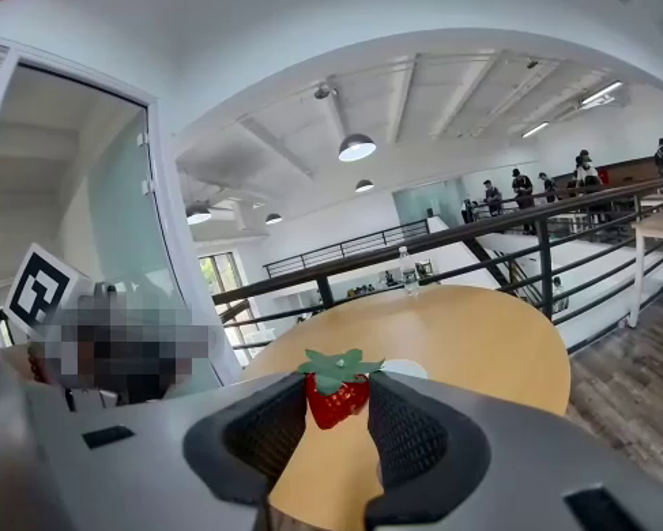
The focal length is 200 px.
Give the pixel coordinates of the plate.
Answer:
[403,368]

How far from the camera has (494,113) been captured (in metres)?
3.78

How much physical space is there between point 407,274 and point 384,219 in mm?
6140

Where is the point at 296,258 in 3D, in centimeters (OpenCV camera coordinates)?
(-127.0, -27.0, 730.6)

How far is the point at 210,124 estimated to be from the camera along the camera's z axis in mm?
1209

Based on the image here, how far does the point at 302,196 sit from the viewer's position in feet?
22.07

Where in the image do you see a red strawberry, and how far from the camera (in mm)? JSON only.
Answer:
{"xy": [336, 396], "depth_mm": 95}

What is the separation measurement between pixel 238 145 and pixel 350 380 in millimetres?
4764

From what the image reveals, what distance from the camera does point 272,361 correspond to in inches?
27.34

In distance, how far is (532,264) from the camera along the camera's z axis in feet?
11.62

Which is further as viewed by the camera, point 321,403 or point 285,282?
point 285,282

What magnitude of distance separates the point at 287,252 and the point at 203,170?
392.2cm

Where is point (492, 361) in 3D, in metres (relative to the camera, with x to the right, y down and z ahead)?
(0.367, 0.221, 0.368)

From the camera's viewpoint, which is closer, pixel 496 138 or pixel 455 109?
pixel 455 109

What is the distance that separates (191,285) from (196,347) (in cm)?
116.7

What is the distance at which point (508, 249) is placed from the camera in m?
3.92

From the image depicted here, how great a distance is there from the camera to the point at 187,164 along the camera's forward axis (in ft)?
11.52

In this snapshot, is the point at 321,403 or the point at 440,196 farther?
the point at 440,196

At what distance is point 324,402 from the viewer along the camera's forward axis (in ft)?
0.31
